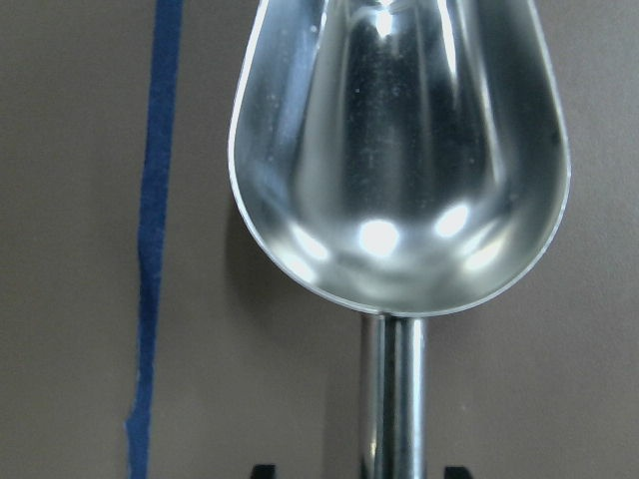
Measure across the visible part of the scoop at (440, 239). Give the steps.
Real span ≈ 7.9 cm
Endpoints: (256, 239), (551, 239)
Span in pixels = 551 - 256 = 295 px
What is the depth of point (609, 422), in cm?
17.9
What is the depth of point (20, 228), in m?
0.17
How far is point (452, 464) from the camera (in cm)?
17.6
